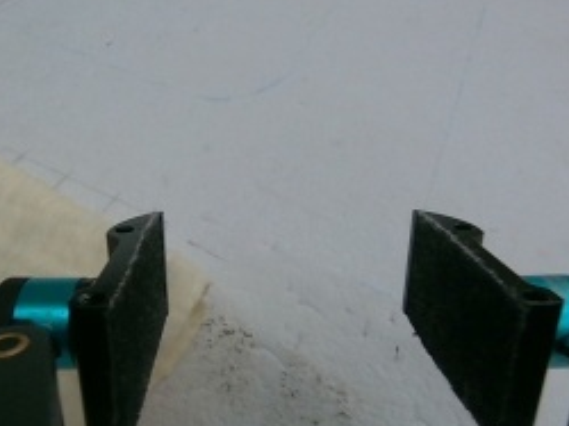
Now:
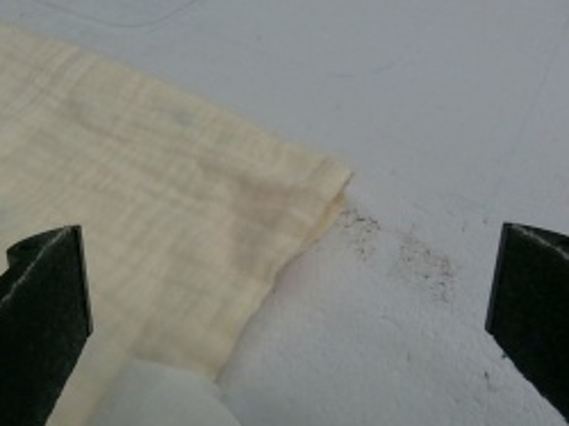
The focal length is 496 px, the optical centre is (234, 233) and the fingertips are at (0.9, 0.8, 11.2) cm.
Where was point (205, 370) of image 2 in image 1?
out of view
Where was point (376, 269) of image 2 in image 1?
[248, 418]
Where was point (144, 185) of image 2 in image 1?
out of view
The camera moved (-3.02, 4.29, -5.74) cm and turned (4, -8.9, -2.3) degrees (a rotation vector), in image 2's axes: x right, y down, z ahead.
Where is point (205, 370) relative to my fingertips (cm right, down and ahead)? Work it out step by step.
Same point in image 1: out of view, so can't triangulate
Depth by eye ~ 15.4 cm
Right of the camera = (x - centre x) * depth / focal length = (205 - 234) * 15.4 / 496 = -0.9 cm
Down from the camera = (y - centre y) * depth / focal length = (370 - 233) * 15.4 / 496 = 4.3 cm
Offset = (right, down, depth) - fingertips = (-0.9, 4.3, 15.4) - (0.9, 0.8, 11.2) = (-1.8, 3.5, 4.2) cm
Between the fingers? no
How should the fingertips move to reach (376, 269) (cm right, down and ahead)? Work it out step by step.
Same point in image 1: (248, 418)
Lens distortion: small
Corrected for the turn = (248, 418) rotated by (-4, 8.9, 2.3) degrees = (319, 464)
Parallax in y = 464 - 269 = 195 px
Pixels from centre = 464 - 233 = 231 px
Depth = (focal length * move down - pixels from centre * move ahead) / parallax = (496 * 4.29 - 231 * (-5.74)) / 195 = (2127.84 - (-1325.94)) / 195 = 3453.78 / 195 = 17.7 cm
Right of the camera = (x - centre x) * depth / focal length = (376 - 234) * 17.7 / 496 = 5.1 cm
Down from the camera = (y - centre y) * depth / focal length = (269 - 233) * 17.7 / 496 = 1.3 cm
Offset = (right, down, depth) - fingertips = (5.1, 1.3, 17.7) - (0.9, 0.8, 11.2) = (4.2, 0.5, 6.5) cm
Between the fingers? no
